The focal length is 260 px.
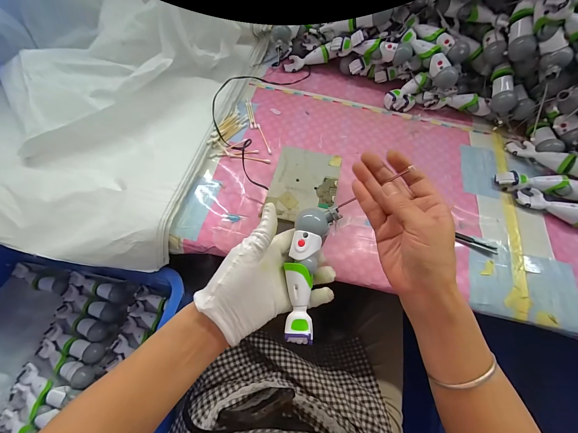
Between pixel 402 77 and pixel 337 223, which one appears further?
pixel 402 77

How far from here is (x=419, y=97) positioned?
1.641 feet

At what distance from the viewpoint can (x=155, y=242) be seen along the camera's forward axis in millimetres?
369

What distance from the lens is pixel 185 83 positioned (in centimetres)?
48.9

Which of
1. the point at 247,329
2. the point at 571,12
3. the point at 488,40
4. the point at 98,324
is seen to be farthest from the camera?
the point at 98,324

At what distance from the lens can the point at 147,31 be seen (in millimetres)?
464

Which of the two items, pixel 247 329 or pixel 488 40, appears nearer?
pixel 247 329

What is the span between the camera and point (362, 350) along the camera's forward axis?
529mm

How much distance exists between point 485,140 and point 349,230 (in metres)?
0.33

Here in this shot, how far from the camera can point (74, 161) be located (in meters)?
0.42

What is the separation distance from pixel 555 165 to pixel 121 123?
71.8 centimetres

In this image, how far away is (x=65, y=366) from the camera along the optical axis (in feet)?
1.59

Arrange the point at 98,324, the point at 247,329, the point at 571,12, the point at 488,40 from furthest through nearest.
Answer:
the point at 98,324 > the point at 488,40 > the point at 571,12 > the point at 247,329

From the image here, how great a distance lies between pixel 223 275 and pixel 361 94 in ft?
1.57

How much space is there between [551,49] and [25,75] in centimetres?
84.8

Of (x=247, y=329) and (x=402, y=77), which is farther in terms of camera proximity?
(x=402, y=77)

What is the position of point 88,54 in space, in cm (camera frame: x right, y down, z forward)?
(-37.6, -30.5, 48.3)

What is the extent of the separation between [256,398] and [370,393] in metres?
0.21

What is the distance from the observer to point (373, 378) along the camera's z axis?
1.598 ft

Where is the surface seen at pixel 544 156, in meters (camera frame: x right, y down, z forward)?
(0.424, -0.100, 0.427)

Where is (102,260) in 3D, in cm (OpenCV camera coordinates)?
(-27.3, 6.4, 37.6)

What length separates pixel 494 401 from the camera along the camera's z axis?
231mm

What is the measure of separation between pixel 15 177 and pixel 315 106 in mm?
527
